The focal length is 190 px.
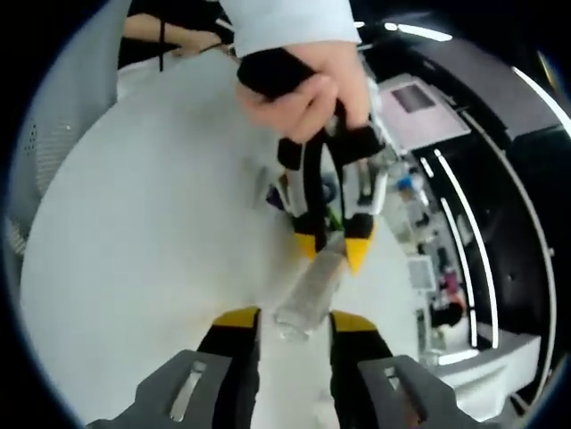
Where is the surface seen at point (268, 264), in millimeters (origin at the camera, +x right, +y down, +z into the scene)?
(-24, 33, 150)

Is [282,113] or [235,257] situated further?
[235,257]

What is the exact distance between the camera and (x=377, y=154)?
12.1cm

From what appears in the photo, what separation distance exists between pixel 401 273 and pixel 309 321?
70.8 cm

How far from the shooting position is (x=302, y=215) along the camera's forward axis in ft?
0.50

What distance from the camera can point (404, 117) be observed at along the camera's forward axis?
1.426ft

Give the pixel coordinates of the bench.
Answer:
(135,259)

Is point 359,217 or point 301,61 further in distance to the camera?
point 359,217

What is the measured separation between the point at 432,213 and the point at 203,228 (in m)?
4.43

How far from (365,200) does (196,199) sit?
4.66 inches

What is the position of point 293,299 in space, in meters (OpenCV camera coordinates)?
(-0.002, 0.047, 0.111)

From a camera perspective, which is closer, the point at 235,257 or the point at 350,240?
the point at 235,257

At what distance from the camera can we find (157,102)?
0.10m

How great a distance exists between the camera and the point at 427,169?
134.08 inches

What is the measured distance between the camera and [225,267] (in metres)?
0.12

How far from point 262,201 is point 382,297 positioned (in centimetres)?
34.2

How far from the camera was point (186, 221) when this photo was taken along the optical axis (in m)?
0.11

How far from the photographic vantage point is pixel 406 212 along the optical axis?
7.336ft
